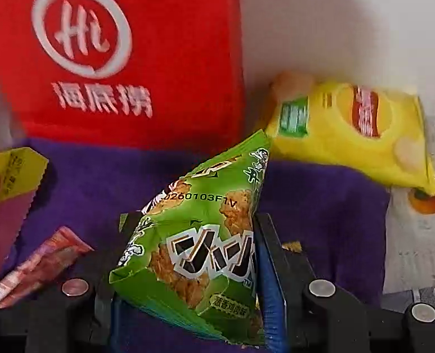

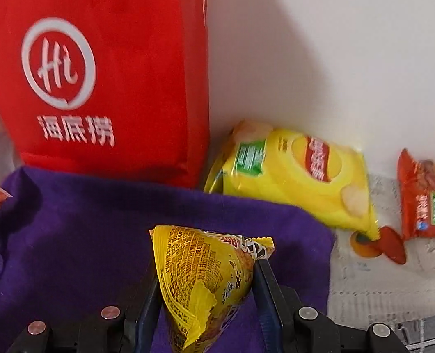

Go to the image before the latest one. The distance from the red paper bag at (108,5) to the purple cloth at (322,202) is 23 cm.
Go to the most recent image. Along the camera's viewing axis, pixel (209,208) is 22 cm out.
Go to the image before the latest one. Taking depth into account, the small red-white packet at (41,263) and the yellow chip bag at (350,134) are 29 cm apart.
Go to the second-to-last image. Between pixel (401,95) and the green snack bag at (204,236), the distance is 33 cm.
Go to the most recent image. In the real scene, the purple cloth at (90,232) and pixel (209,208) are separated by 12 cm, point to point.
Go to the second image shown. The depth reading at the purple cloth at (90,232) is 22 cm.
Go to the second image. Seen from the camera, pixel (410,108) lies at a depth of 24 cm.
